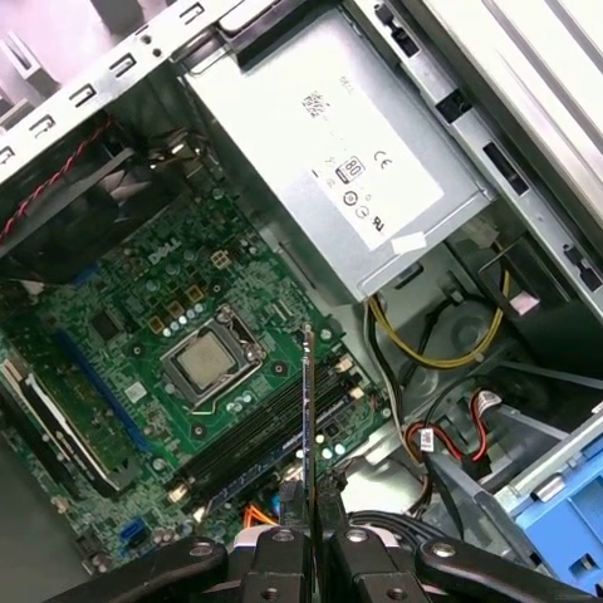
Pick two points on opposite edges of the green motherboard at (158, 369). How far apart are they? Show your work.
True size ≈ 24.2 cm
Opposite edges: (25, 461), (292, 277)
Apparent size = √((292 − 25)² + (461 − 277)²) = 324 px
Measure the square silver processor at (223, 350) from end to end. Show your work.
True size ≈ 6.9 cm
Opposite edges: (175, 388), (249, 330)
Apparent size = √((249 − 175)² + (388 − 330)²) = 94 px
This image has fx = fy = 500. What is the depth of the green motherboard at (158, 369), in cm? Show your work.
Depth = focal length × true size ÷ apparent size = 500 × 24.2 ÷ 324 = 37.3 cm
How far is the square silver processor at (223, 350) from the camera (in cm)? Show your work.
Depth = focal length × true size ÷ apparent size = 500 × 6.9 ÷ 94 = 36.7 cm
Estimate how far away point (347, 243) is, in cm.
22.8
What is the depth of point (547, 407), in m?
0.275
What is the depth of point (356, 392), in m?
0.349
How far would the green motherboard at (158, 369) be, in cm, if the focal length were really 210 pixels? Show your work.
Depth = focal length × true size ÷ apparent size = 210 × 24.2 ÷ 324 = 15.7 cm
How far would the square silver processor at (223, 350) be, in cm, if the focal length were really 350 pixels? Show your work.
Depth = focal length × true size ÷ apparent size = 350 × 6.9 ÷ 94 = 25.7 cm
